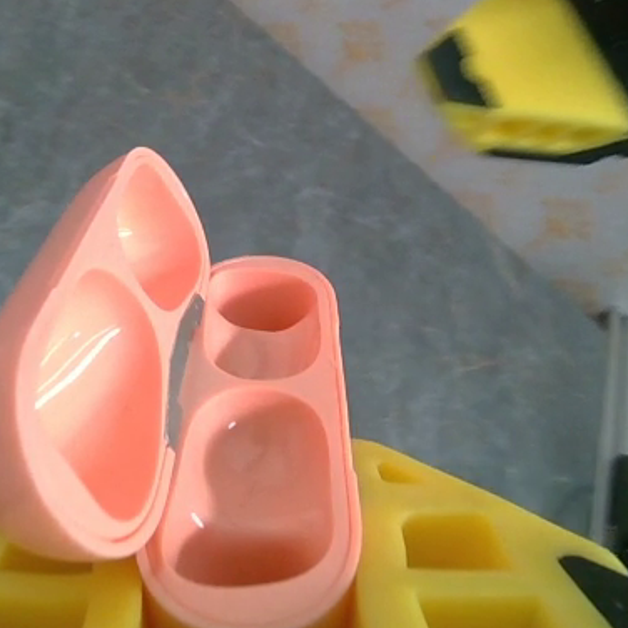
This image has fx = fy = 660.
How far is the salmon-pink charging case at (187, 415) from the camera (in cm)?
6.2
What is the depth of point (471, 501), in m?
0.07
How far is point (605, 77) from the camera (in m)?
0.18
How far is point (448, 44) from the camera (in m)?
0.17
